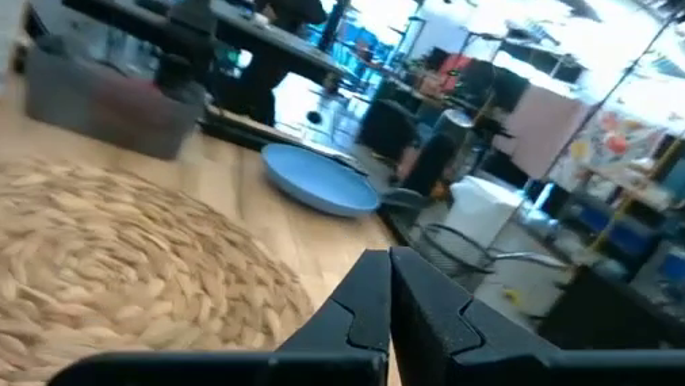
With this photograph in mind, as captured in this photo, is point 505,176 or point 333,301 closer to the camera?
point 333,301

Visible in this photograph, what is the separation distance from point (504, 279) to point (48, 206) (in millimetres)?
3359

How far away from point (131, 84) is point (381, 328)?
53.6 cm

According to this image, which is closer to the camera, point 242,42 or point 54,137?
point 54,137

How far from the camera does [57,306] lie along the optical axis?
28.6 centimetres

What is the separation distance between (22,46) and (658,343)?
2499mm

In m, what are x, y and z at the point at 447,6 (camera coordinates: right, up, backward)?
(1.273, 2.263, -5.225)

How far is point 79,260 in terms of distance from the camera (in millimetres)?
329

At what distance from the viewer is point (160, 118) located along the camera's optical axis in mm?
537

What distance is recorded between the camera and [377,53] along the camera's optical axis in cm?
528.3

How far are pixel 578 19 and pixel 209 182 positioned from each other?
18.379 feet

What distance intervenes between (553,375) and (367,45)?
18.202 ft

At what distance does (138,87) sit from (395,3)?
5.23 metres

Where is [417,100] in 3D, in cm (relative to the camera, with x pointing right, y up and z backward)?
(90.4, 110.6, -523.0)

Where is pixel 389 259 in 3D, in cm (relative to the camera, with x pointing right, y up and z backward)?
(1.0, -1.5, -9.7)

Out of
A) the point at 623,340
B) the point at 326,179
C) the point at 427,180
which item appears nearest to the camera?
the point at 326,179

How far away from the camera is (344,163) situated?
85.4 centimetres

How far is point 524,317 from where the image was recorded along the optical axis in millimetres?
2867

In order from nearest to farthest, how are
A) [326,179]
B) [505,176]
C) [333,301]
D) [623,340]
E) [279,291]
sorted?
[333,301]
[279,291]
[326,179]
[623,340]
[505,176]

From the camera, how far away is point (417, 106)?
521.4 centimetres

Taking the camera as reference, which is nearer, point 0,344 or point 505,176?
point 0,344

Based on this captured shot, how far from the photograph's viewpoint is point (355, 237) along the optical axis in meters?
0.62

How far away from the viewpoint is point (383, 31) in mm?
5271
